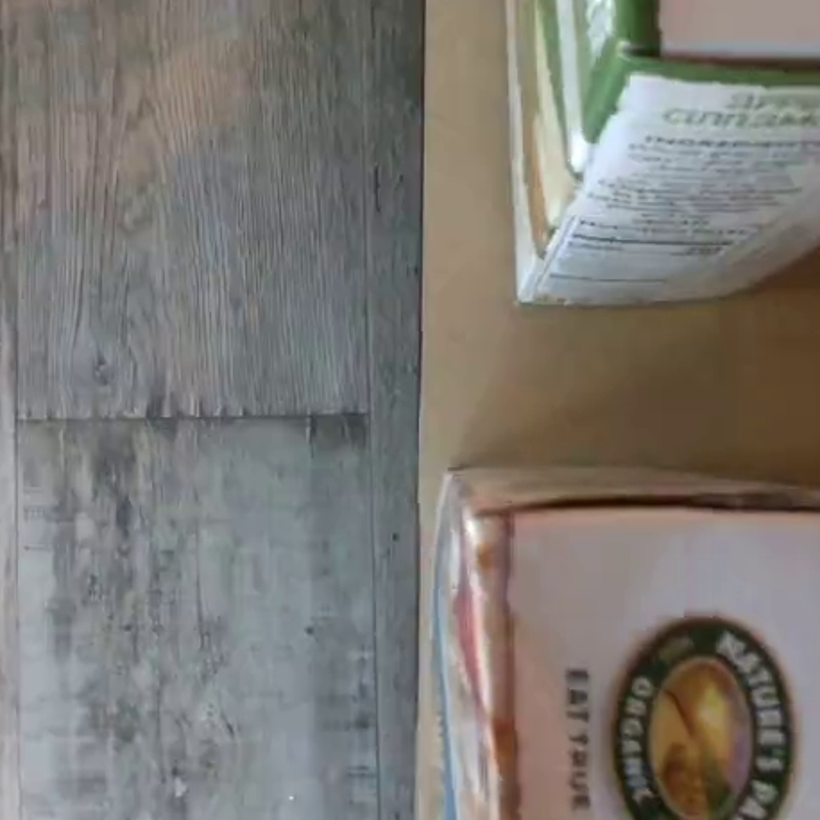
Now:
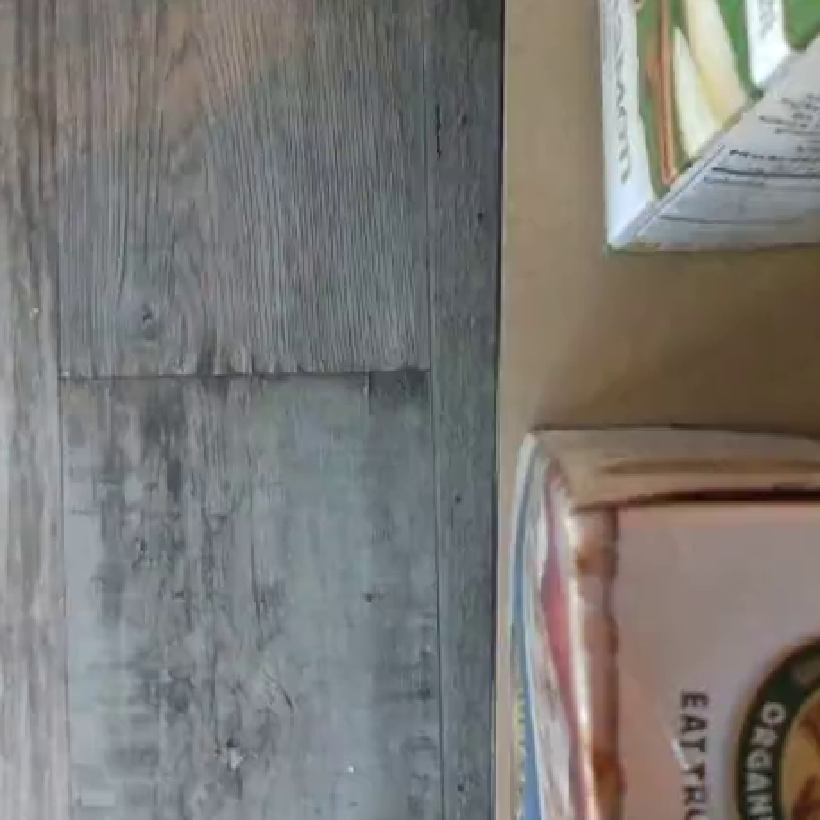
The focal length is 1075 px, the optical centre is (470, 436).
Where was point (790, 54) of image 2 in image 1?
[588, 146]
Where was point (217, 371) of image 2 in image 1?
[166, 414]
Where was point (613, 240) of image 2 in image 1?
[520, 294]
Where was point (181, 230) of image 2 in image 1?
[134, 281]
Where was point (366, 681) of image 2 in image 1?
[305, 711]
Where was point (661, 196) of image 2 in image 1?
[542, 256]
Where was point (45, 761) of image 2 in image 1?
out of view
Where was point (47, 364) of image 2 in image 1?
[5, 407]
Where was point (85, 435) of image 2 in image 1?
[39, 475]
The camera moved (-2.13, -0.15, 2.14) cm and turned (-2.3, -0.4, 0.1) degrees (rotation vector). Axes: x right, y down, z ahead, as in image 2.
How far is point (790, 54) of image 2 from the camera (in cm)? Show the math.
Same point in image 1: (588, 146)
Lens distortion: small
Corrected for the turn = (588, 146) rotated by (2.3, 0.4, -0.1) degrees = (596, 99)
Parallax in x = 596 - 790 = -194 px
Pixels from centre = 596 - 470 = 126 px
Depth = (focal length · move right - pixels from centre · move ahead) / parallax = (1075 · (-2.13) - 126 · 2.14) / (-194) = (-2289.75 - 269.64) / (-194) = -2559.39 / (-194) = 13.2 cm
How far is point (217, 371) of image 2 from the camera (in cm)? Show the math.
Same point in image 1: (166, 414)
Lens distortion: small
Corrected for the turn = (166, 414) rotated by (2.3, 0.4, -0.1) degrees = (174, 371)
Parallax in x = 174 - 217 = -43 px
Pixels from centre = 174 - 470 = -296 px
Depth = (focal length · move right - pixels from centre · move ahead) / parallax = (1075 · (-2.13) - (-296) · 2.14) / (-43) = (-2289.75 - (-633.44)) / (-43) = -1656.31 / (-43) = 38.5 cm
